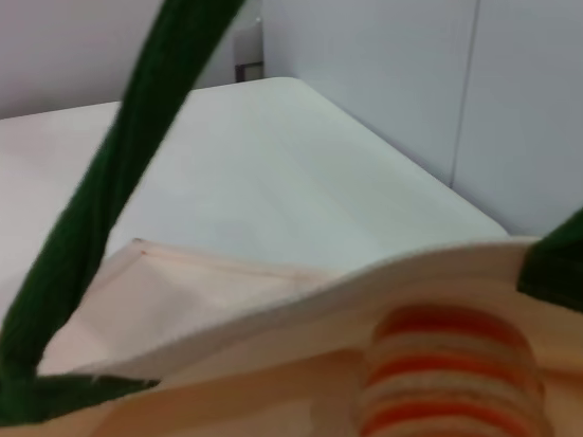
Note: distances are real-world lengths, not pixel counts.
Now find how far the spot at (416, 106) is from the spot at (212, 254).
23.7 cm
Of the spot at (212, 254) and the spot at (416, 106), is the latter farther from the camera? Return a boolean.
true
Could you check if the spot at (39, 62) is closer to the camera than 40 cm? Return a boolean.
false
